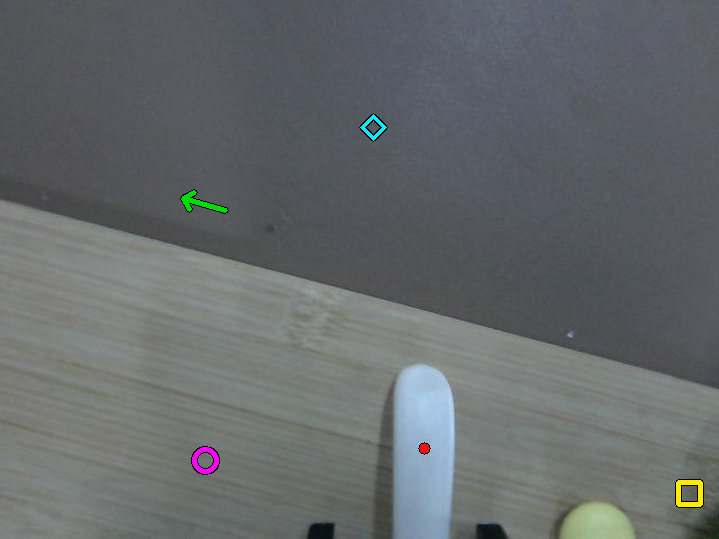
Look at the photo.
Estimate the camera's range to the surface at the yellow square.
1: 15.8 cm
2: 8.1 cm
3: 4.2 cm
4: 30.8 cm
1
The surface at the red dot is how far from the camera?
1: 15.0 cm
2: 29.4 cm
1
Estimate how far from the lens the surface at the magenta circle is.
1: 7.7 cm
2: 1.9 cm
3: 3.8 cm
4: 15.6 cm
4
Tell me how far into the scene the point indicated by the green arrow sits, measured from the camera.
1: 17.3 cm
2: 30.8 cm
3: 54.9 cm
1
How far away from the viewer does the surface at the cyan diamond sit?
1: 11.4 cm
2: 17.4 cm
2
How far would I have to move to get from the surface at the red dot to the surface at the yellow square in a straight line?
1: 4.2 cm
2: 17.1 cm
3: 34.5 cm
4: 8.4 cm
4
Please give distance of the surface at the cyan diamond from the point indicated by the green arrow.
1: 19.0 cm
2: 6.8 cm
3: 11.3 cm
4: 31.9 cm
2
